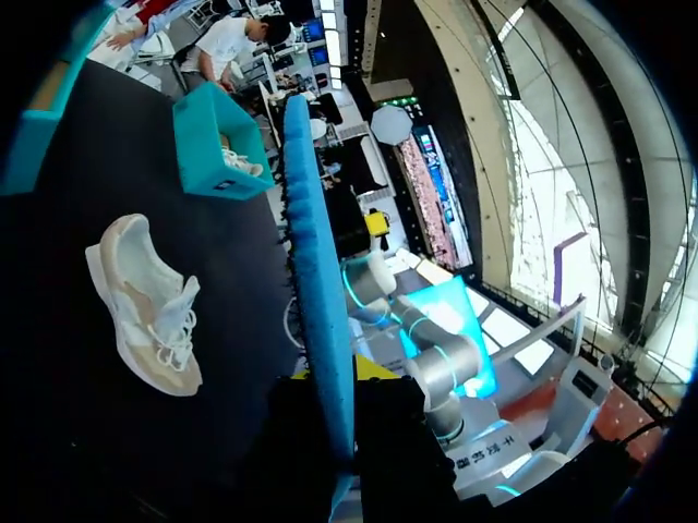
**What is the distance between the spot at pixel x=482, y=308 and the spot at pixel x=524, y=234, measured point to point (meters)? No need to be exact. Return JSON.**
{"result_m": 2.2}

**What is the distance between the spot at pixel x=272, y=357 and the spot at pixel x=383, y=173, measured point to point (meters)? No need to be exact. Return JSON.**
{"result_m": 7.0}

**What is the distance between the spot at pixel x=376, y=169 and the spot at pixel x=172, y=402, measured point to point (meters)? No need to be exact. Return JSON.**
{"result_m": 7.3}

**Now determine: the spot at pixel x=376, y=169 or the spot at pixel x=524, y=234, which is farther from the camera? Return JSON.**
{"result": "spot at pixel x=376, y=169"}

